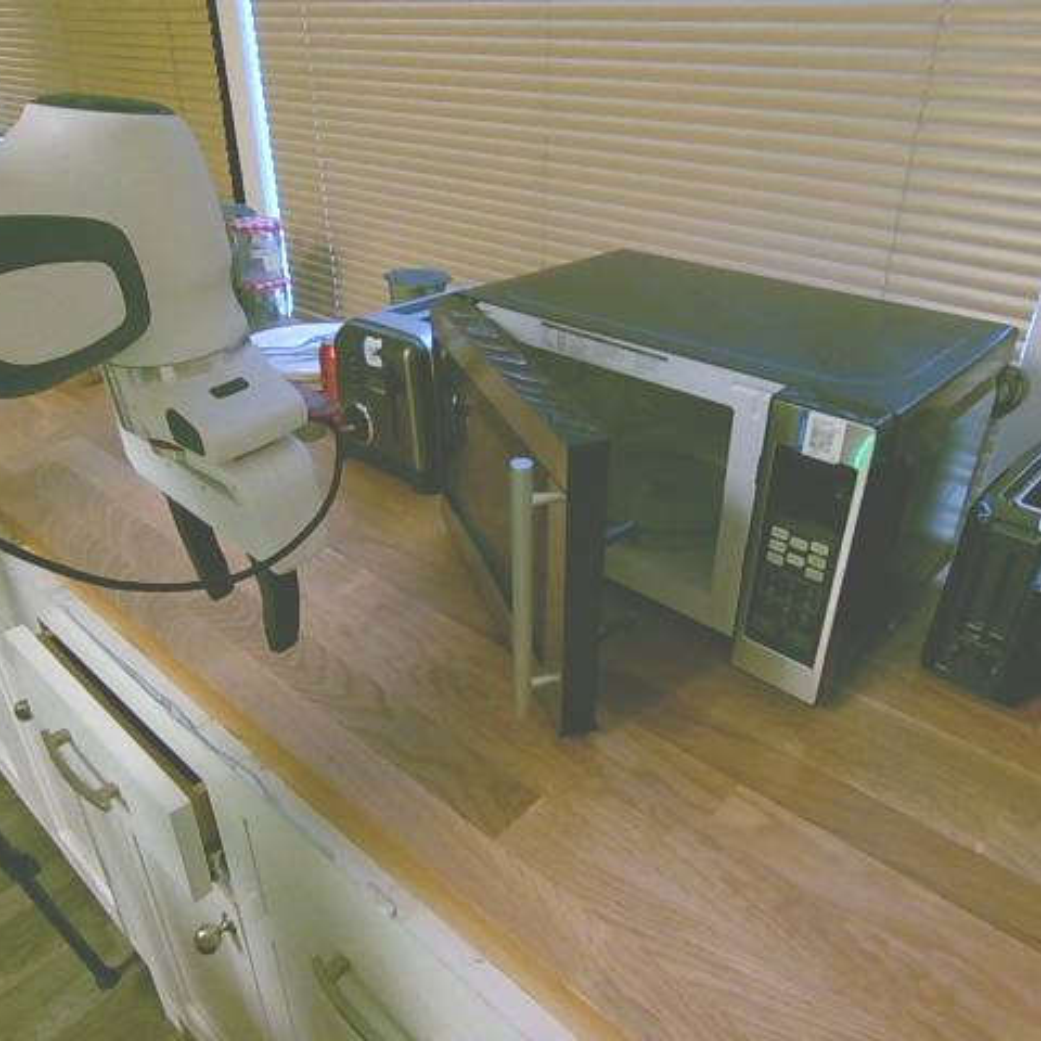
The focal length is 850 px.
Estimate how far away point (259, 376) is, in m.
0.495
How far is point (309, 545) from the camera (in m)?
0.508
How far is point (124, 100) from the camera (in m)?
0.417
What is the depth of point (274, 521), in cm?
48.6
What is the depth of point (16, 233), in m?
0.381
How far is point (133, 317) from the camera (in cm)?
42.7
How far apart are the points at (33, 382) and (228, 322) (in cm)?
11.3
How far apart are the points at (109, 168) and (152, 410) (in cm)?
12.7
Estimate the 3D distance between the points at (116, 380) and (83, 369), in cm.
5.8
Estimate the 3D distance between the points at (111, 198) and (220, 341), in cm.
9.1
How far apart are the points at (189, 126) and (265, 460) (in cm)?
17.8
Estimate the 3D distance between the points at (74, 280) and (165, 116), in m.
0.099
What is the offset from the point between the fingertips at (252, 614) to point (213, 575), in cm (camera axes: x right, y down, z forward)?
-3.2, -2.8, 1.1
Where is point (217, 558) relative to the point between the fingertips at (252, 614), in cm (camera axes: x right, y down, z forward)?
-2.8, -4.1, 0.8
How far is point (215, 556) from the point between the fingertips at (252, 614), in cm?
5.2
